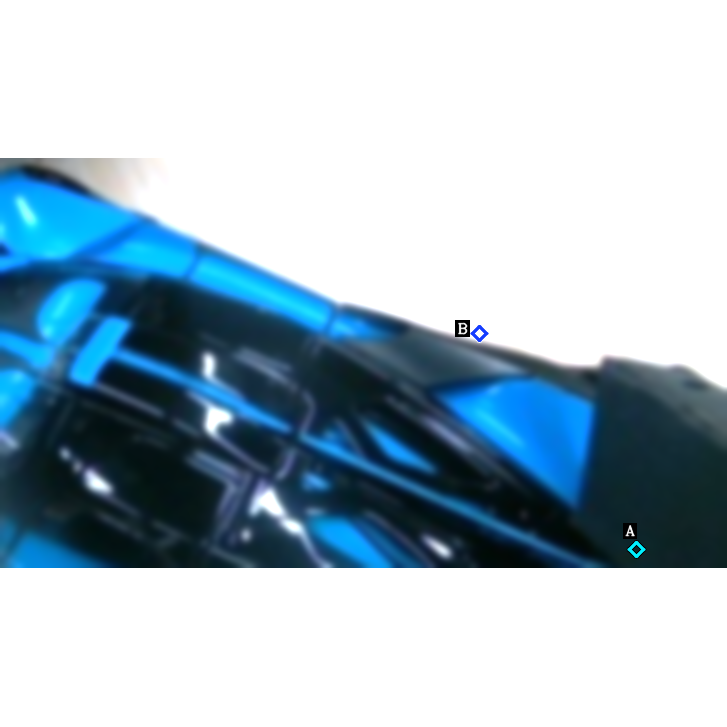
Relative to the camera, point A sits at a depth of 3 inches.
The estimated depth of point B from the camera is 6 inches.
